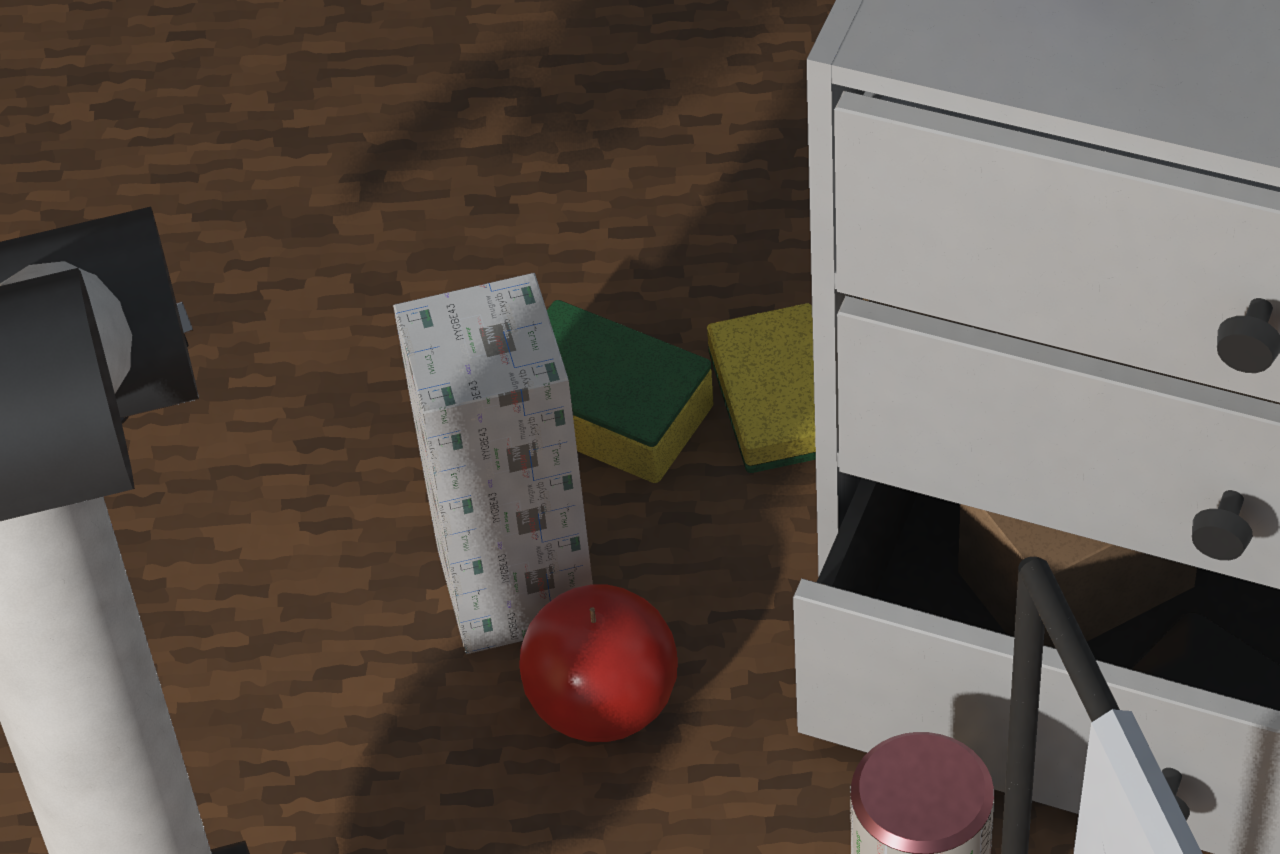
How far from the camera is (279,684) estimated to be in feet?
5.398

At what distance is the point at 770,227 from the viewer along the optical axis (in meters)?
1.829

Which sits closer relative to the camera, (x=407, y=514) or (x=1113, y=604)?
(x=1113, y=604)

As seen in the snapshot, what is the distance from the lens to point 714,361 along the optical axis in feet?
5.750

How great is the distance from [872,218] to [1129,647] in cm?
34.6

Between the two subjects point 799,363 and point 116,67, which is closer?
point 799,363

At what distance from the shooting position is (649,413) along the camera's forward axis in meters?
1.696

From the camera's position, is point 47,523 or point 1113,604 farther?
point 1113,604

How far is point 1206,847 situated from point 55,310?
2.284ft

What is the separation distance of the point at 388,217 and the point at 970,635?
0.530m

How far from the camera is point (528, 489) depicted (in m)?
1.557

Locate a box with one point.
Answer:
(496, 454)

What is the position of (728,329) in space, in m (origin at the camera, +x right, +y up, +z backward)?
(0.050, 0.055, -1.750)

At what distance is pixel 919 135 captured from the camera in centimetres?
132.5

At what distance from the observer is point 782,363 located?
5.682 ft

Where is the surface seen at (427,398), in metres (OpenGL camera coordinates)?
(-0.102, 0.014, -1.498)

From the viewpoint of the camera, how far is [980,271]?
137.7cm

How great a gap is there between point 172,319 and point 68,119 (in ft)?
2.269
